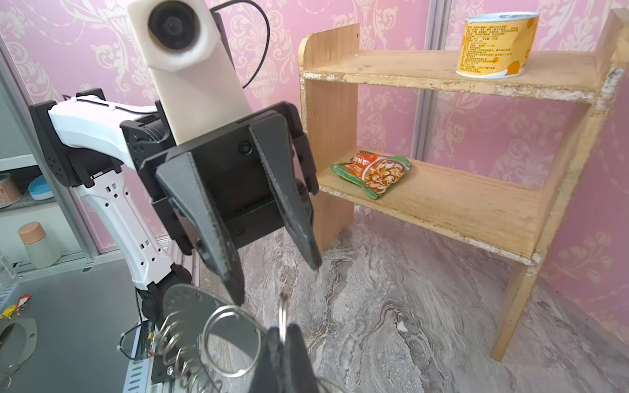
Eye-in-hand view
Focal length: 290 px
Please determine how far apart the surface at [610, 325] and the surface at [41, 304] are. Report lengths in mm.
Looks like 1183 mm.
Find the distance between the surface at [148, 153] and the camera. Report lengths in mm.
Close to 257 mm.
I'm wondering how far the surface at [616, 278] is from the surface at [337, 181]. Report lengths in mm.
Best guess: 504 mm.
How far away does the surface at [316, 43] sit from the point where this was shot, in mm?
That's 508 mm.
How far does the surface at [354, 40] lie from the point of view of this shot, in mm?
Maybe 599 mm.
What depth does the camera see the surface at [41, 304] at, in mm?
Around 631 mm.
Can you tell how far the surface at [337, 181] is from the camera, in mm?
It's about 609 mm away.
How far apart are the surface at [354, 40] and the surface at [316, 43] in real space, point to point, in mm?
Best guess: 129 mm.
